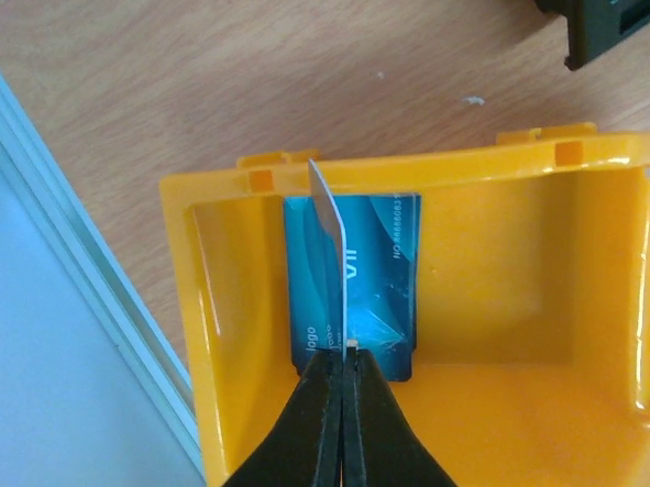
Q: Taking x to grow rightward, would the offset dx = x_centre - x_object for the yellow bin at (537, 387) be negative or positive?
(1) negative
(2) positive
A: 1
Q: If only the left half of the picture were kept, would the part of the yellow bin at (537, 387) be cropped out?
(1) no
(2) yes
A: 2
